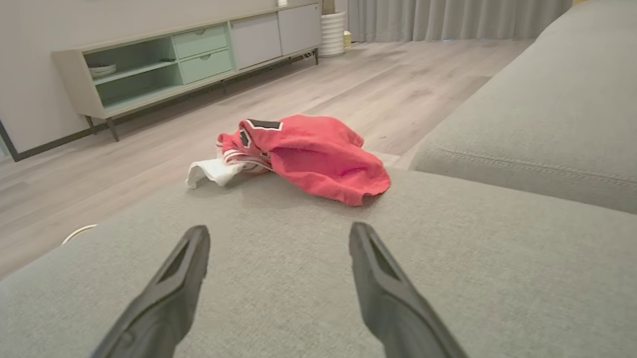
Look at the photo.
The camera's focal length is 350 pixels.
Who's closer to the camera, the spot at (131, 20) or the spot at (223, 5)?

the spot at (131, 20)

The spot at (376, 61) and the spot at (281, 97): which of them is farther from the lens?

the spot at (376, 61)

From this vantage point, how far off is the low cabinet at (190, 63) (feet)?

roughly 7.2 feet

What distance is the spot at (144, 76) from the camera at (feet)?

roughly 7.0 feet

